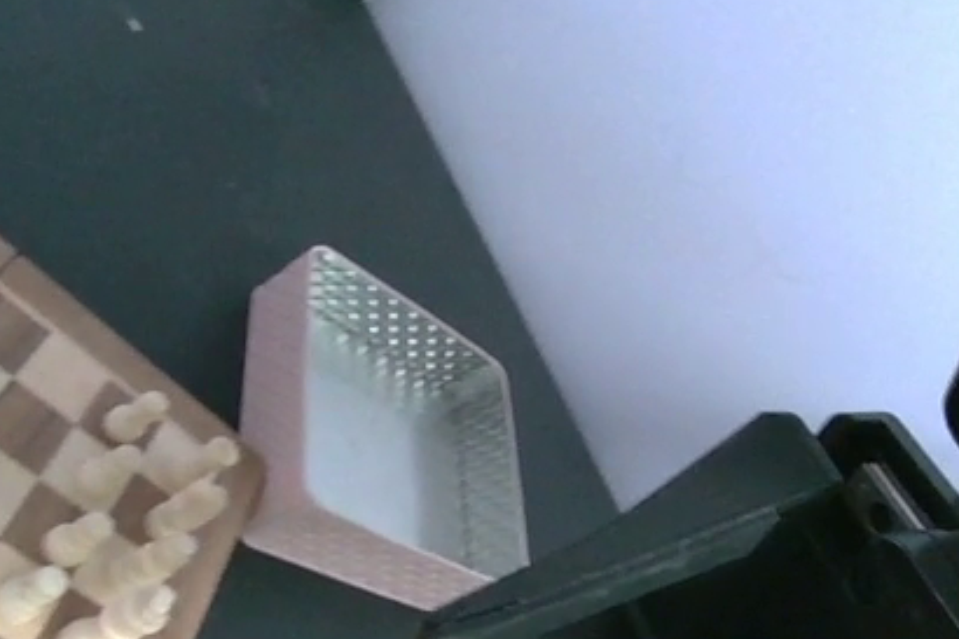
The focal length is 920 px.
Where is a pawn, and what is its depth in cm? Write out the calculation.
Position in the image: (129, 422)
Edge pixels: (106, 434), (169, 402)
Size in the image = √((169 - 106)² + (434 - 402)²) = 71 px
Real size ≈ 3.1 cm
Distance from the camera = focal length · real size / size in the image = 920 · 3.1 / 71 = 40.2 cm
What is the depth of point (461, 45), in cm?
85.6
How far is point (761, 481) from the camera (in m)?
0.160
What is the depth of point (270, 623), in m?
0.436
